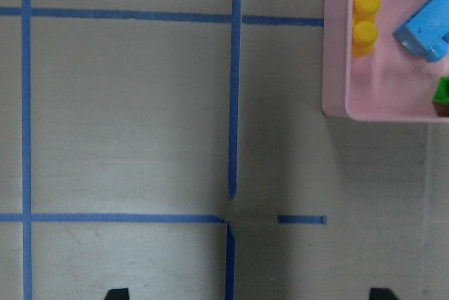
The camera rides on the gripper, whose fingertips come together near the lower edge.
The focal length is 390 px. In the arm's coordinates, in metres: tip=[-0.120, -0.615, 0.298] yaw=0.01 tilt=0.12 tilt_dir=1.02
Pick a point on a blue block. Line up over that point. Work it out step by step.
Blue block: pixel (440, 24)
Going straight down, the gripper lands at: (218, 198)
Gap right in the image: about 0.245 m
Gap up in the image: about 0.192 m
Image right, in the arm's axes = (cos(yaw), sin(yaw)) = (cos(0.01), sin(0.01)) = (1.000, 0.010)
Image up, in the arm's axes = (-sin(yaw), cos(yaw)) = (-0.010, 1.000)
Move = gap right * image right + gap up * image up = 0.245 * (1.000, 0.010) + 0.192 * (-0.010, 1.000) = (0.243, 0.194) m
Goal = tip + move = (-0.120, -0.615) + (0.243, 0.194) = (0.123, -0.421) m
Distance to move = sqrt(0.243^2 + 0.194^2) = 0.311 m
Lined up before the move (within 0.02 m)? 0.311 >= 0.02, so no
